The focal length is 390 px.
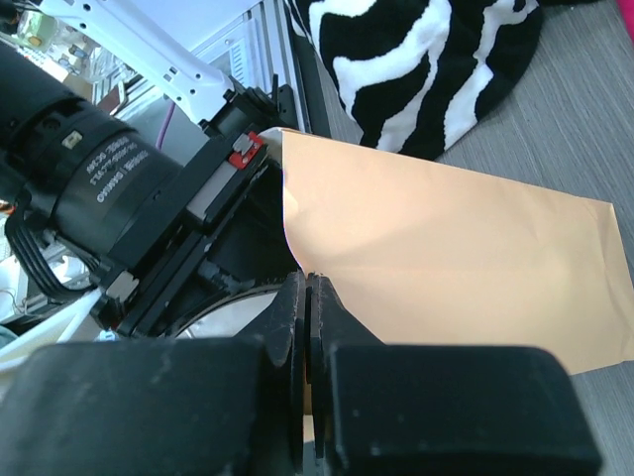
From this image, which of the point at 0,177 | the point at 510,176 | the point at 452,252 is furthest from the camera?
the point at 510,176

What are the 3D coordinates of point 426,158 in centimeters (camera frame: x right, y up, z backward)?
(13.1, 9.7, -47.1)

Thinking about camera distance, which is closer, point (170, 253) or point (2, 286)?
point (170, 253)

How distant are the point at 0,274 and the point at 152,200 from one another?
0.974 meters

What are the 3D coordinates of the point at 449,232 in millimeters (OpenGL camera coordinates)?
(75, 3, -223)

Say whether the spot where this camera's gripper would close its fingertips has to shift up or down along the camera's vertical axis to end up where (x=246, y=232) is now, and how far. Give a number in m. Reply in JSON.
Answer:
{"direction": "up", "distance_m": 0.020}

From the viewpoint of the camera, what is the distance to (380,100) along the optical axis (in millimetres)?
433

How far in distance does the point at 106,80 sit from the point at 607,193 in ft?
3.418

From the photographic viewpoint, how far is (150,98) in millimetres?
828

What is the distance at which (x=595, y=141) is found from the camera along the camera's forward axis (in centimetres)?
38.8

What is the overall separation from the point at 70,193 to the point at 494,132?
1.411 feet

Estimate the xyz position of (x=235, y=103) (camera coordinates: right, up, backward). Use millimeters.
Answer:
(-99, 160, -462)

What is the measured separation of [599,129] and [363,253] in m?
0.351

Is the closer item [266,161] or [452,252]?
[266,161]

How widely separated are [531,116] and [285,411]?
469mm

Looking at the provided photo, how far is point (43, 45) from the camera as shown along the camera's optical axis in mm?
905

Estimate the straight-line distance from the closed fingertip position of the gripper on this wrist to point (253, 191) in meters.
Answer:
0.058

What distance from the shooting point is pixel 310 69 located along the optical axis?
0.618 m

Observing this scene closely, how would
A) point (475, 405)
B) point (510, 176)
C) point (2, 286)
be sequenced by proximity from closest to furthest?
point (475, 405)
point (510, 176)
point (2, 286)

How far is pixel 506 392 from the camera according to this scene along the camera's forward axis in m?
0.032

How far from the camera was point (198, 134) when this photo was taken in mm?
714

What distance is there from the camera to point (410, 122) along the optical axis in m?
0.451

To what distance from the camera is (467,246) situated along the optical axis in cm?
22.9

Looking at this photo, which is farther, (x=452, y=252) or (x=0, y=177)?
(x=452, y=252)

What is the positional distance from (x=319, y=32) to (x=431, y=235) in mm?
362

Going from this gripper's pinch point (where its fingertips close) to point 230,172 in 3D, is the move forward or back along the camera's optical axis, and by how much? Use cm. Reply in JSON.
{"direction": "forward", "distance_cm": 1.9}

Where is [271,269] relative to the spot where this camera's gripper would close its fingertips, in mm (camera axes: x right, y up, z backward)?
(-19, 3, -34)
